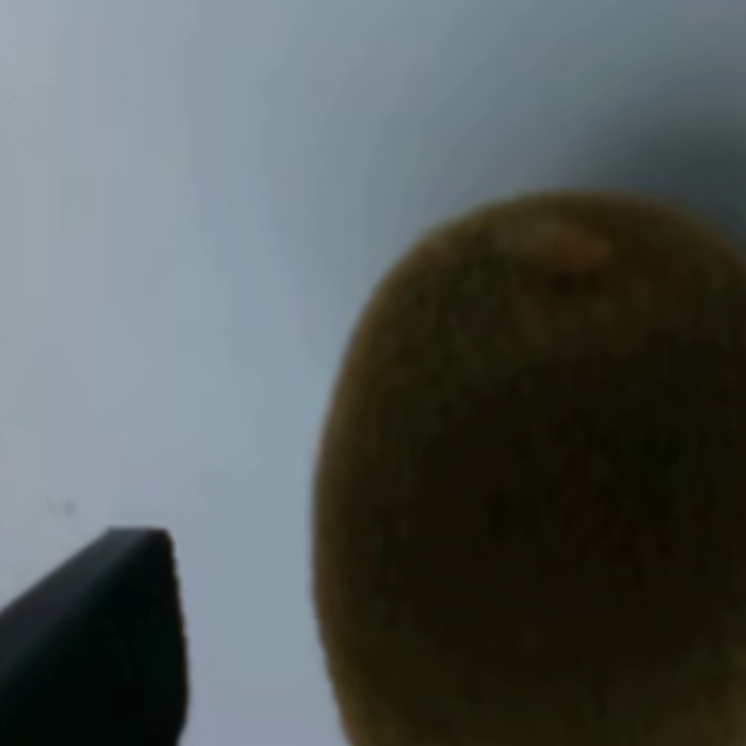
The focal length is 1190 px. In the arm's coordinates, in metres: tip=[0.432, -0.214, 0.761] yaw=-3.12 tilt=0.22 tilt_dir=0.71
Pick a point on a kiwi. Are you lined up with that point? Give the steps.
Kiwi: at (568, 471)
Spot straight below the gripper: (599, 584)
Error right in the image ~ -0.004 m
Error up in the image ~ 0.012 m
Image right, in the arm's axes = (cos(yaw), sin(yaw)) = (cos(-3.12), sin(-3.12)) = (-1.000, -0.022)
Image up, in the arm's axes = (-sin(yaw), cos(yaw)) = (0.022, -1.000)
Move = error right * image right + error up * image up = -0.004 * (-1.000, -0.022) + 0.012 * (0.022, -1.000) = (0.004, -0.012) m
Target = tip + move = (0.432, -0.214) + (0.004, -0.012) = (0.436, -0.226) m
Distance to move = sqrt(0.004**2 + (-0.012)**2) = 0.013 m
Lined up (within 0.02 m)? 0.013 < 0.02, so yes
